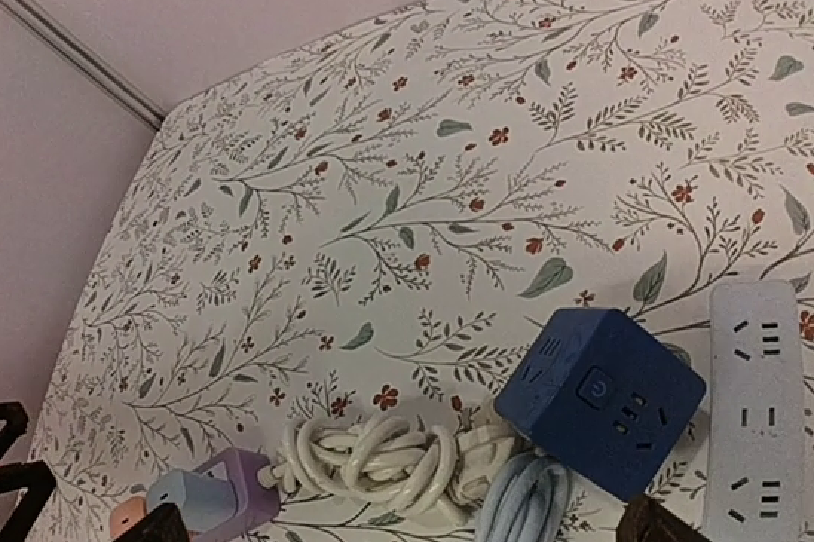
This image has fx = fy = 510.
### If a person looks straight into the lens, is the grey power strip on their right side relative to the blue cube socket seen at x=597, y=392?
no

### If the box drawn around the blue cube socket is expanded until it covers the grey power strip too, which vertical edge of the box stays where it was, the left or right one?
left

